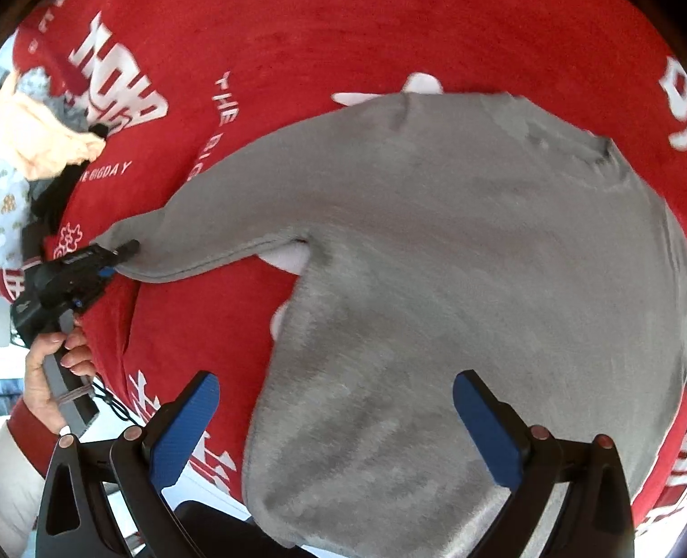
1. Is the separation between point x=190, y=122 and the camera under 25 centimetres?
Nope
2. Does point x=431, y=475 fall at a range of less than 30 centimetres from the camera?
Yep
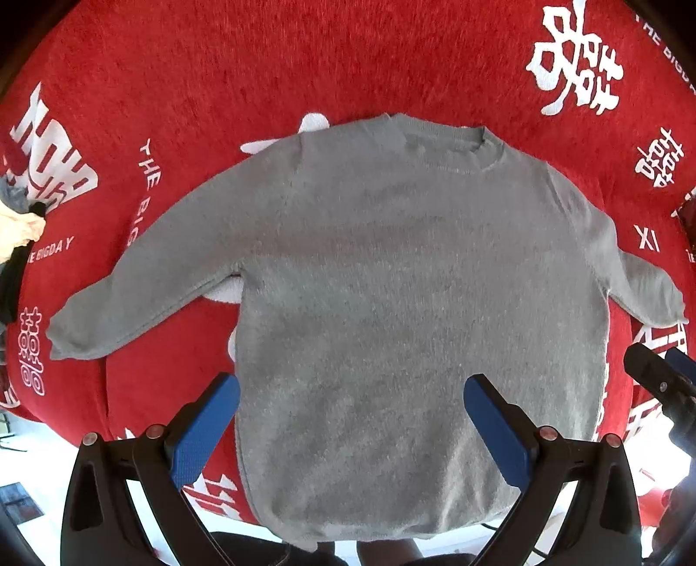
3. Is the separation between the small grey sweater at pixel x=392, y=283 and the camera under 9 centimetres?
Nope
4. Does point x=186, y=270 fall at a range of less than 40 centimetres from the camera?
Yep
